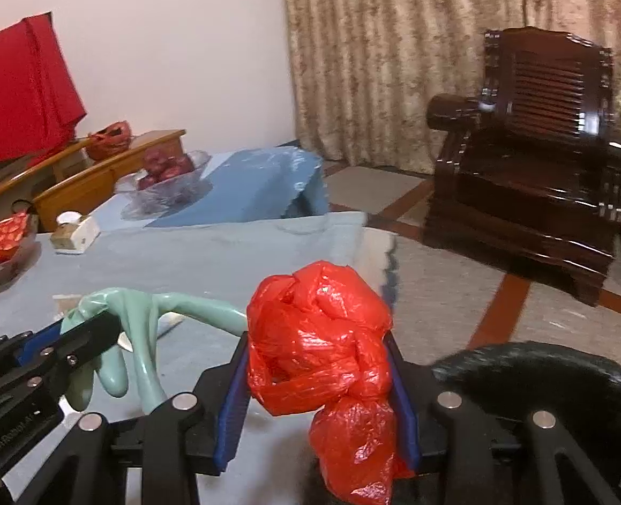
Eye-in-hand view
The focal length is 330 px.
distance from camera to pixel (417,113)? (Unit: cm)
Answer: approximately 191.6 centimeters
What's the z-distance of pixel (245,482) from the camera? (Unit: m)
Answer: approximately 0.214 meters
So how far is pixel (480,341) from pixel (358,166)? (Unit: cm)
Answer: approximately 174.2 centimeters
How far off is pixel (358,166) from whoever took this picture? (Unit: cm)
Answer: approximately 236.0 centimeters
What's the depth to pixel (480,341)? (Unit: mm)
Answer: approximately 881 millimeters
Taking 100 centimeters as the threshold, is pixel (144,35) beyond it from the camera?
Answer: yes
